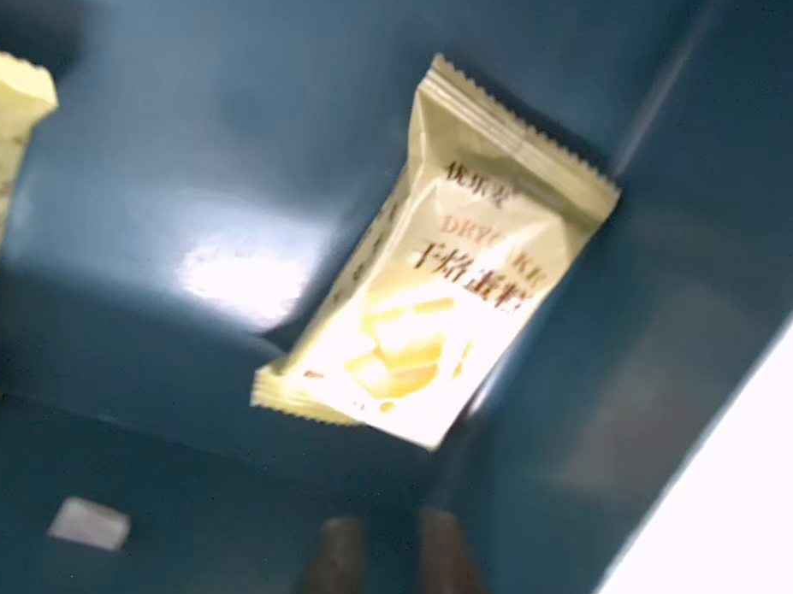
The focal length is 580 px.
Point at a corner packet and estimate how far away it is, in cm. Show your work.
Location: (437, 261)
Edges: (361, 426), (530, 123)
Size in pixels = sqrt((530 - 361)^2 + (426 - 123)^2) = 347 px
Actual size ≈ 8.2 cm
Depth = focal length * actual size / size in pixels = 580 * 8.2 / 347 = 13.7 cm
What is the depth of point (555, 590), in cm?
12.6
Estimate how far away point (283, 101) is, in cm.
13.3
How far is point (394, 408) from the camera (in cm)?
14.7
